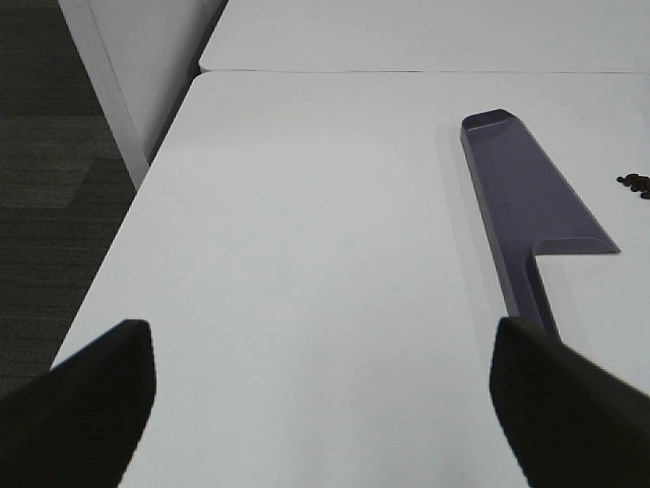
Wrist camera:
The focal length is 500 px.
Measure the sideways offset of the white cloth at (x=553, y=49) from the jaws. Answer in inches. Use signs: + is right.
White cloth not visible.
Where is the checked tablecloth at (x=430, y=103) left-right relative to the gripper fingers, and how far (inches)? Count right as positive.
Can't see any checked tablecloth.
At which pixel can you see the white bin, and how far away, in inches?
No white bin visible.
